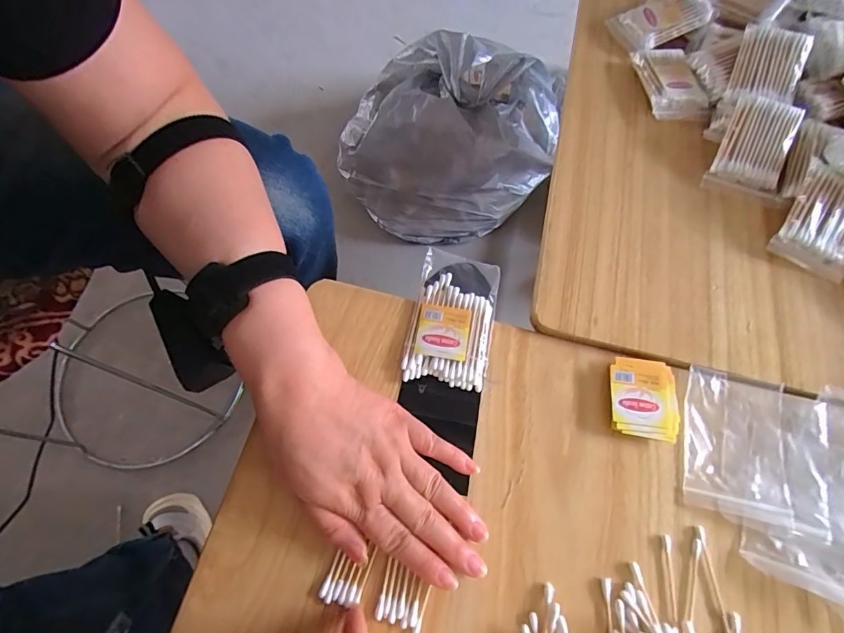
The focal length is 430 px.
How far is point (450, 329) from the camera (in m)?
0.339
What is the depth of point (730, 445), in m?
0.309
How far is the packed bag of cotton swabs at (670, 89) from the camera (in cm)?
43.6
